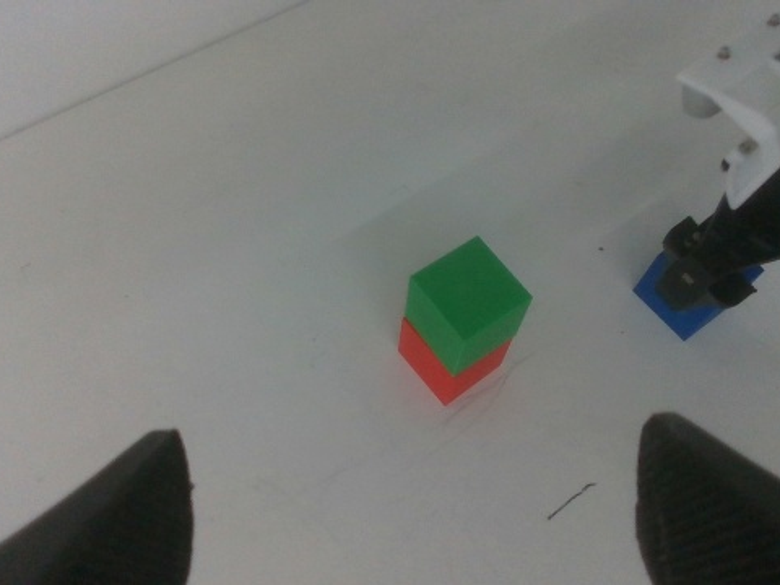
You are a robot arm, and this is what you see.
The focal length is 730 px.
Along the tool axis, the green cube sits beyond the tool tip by 10.3 inches.
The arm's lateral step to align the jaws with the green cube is 1.4 inches to the right.
